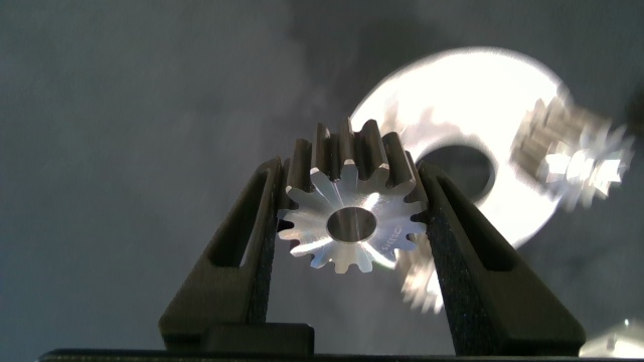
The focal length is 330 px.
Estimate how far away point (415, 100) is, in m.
0.16
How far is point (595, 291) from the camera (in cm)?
23.2
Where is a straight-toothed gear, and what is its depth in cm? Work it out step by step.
Location: (354, 189)
Endpoints: (289, 197), (425, 197)
Apparent span = 425 - 289 = 136 px
Actual span ≈ 4.2 cm
Depth = focal length * actual span / apparent span = 330 * 4.2 / 136 = 10.2 cm
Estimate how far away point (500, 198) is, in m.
0.19
